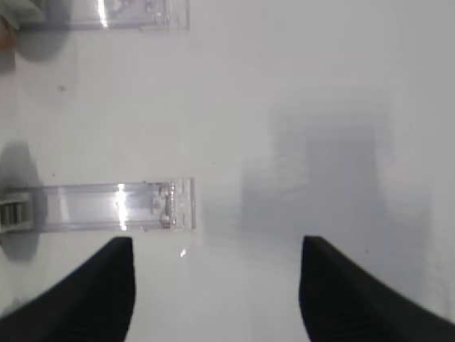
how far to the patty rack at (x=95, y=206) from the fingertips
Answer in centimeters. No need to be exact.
~20 centimeters

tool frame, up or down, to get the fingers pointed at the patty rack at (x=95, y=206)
down

